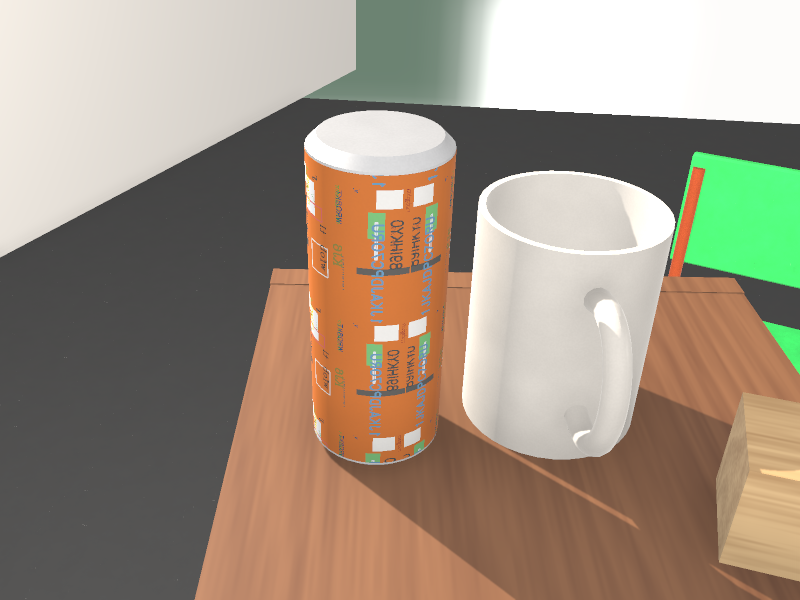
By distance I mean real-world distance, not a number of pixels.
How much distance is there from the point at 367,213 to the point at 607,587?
0.154 meters

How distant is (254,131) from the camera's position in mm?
4316

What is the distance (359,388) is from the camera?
315 mm

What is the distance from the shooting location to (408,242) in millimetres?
284

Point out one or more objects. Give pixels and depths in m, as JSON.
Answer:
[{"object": "can", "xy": [378, 280], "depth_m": 0.289}]

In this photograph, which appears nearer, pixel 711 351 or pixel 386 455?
pixel 386 455

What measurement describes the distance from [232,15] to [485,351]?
13.219ft

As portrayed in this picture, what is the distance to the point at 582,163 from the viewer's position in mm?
4071

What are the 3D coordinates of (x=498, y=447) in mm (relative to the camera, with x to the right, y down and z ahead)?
(42, 62, 351)

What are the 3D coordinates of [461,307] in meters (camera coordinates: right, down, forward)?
(0.033, 0.004, 0.445)

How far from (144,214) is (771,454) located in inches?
134.41

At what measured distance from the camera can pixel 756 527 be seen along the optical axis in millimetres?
289

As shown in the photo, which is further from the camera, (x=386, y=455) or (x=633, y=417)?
(x=633, y=417)

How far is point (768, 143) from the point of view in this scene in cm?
438.0

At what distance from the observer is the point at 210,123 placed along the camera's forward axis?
4078mm

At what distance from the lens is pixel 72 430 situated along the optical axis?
2.306 m

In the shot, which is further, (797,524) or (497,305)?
(497,305)

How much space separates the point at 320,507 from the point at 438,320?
85mm
